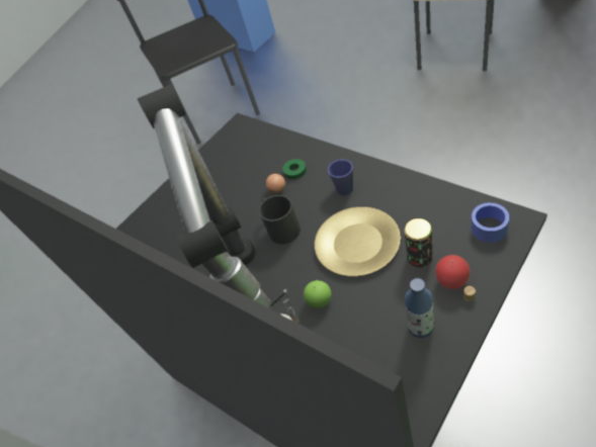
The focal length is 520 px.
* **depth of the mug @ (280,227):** 1.40 m
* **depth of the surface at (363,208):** 1.45 m
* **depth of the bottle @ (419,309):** 1.08 m
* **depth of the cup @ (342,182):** 1.47 m
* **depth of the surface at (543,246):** 2.11 m
